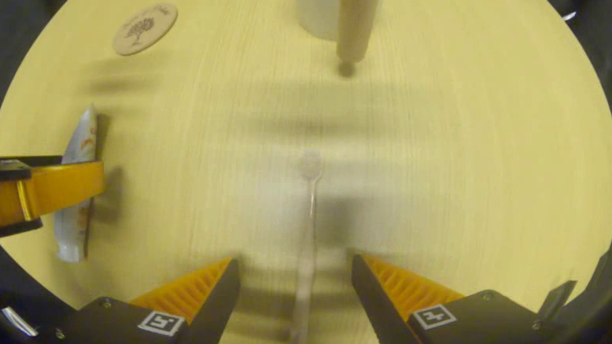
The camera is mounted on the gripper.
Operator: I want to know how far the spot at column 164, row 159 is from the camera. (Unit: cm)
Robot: 18.5
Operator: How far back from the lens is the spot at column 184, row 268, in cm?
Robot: 17.1
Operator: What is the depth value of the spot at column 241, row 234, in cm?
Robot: 17.4
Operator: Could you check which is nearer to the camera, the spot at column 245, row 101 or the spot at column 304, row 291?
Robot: spot at column 304, row 291
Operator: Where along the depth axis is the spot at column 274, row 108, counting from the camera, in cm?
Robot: 18.9
